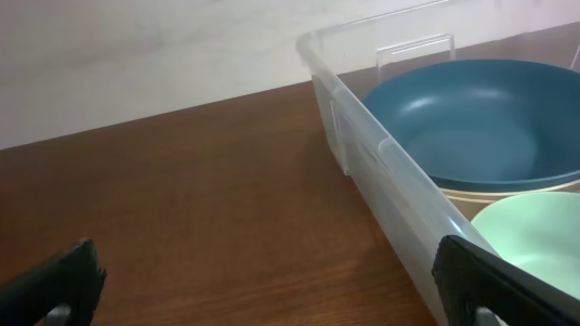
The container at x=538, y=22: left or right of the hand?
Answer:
right
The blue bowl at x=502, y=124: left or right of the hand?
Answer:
right
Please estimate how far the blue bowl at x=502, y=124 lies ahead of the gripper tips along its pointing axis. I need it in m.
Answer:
0.251 meters
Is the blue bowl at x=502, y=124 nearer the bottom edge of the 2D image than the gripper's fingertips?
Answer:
no
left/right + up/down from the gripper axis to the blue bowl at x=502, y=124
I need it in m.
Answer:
right: 0.234 meters, then down: 0.076 meters
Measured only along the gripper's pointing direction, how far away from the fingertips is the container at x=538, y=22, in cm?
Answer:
33.0 centimeters
